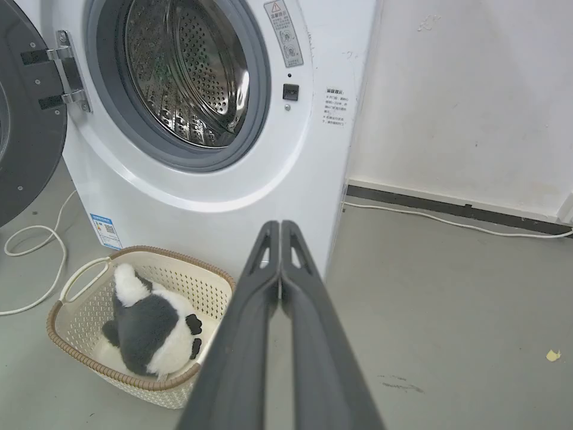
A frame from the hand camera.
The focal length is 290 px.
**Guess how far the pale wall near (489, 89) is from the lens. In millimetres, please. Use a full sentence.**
The pale wall near (489, 89) appears at a camera distance of 780 mm.

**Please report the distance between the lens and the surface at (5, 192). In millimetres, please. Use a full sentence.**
Relative to the camera, the surface at (5, 192) sits at a depth of 480 mm.

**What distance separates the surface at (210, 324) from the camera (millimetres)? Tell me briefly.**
The depth of the surface at (210, 324) is 622 mm.

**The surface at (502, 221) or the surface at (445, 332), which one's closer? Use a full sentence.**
Of the surface at (445, 332) and the surface at (502, 221), nearest the camera position is the surface at (445, 332).

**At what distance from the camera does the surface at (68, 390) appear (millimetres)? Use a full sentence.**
The distance between the lens and the surface at (68, 390) is 518 mm.

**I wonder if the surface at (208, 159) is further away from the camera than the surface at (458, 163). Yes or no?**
no

